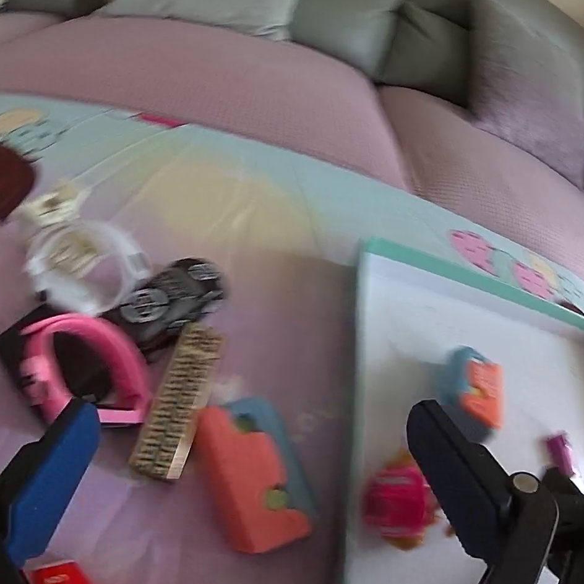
Toward the pink toy dog @ (395, 496): must the gold-black bar @ (182, 403) shift left or right in the frame?
Answer: right
Pretend the robot grabs the gold-black bar @ (182, 403) and brings it to the pink watch @ (86, 366). Does the gripper carry it left or right in the frame?
Answer: left
left or right: which way does the pink toy dog @ (395, 496) go to reach the orange-blue block @ (253, 465)?
Answer: left
In terms of the image's left and right, which way does the pink toy dog @ (395, 496) go to reach the black toy car @ (172, 295)?
Answer: left
is the black toy car @ (172, 295) down or up from the orange-blue block @ (253, 465) in the photo? one word answer
Answer: up
